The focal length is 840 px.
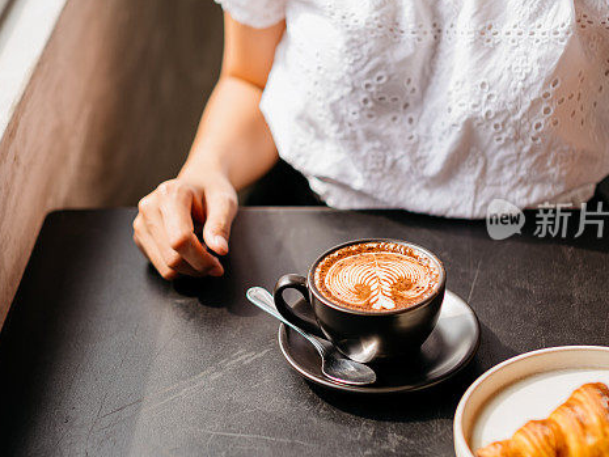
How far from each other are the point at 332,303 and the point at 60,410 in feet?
1.02

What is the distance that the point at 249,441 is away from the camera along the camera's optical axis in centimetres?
83

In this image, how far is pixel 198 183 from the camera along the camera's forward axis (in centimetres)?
121

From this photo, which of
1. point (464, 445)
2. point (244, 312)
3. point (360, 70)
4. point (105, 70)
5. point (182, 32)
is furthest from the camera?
point (182, 32)

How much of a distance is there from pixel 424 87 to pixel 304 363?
21.6 inches

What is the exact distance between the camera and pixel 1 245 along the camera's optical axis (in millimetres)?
1066

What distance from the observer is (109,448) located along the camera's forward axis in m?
0.83

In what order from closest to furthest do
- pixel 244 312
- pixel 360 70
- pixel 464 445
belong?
pixel 464 445 < pixel 244 312 < pixel 360 70

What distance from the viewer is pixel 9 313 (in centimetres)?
104

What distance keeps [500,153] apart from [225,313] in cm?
52

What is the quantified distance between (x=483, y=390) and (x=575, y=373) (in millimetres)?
104

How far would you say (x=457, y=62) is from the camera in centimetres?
123

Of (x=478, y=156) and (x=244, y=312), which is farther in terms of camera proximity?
(x=478, y=156)

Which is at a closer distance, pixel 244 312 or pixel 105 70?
pixel 244 312

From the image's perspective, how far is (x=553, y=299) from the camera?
3.28 feet

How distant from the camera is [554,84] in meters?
1.21

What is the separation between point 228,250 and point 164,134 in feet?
3.69

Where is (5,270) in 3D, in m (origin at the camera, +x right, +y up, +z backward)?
(-0.39, -0.05, -1.08)

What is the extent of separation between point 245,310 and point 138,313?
0.43ft

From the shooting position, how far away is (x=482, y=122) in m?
1.25

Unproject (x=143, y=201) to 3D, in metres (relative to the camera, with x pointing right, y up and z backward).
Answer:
(-0.22, 0.04, -1.13)

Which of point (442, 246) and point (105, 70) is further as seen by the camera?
point (105, 70)

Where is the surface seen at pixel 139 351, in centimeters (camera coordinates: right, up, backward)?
(-19, -14, -96)
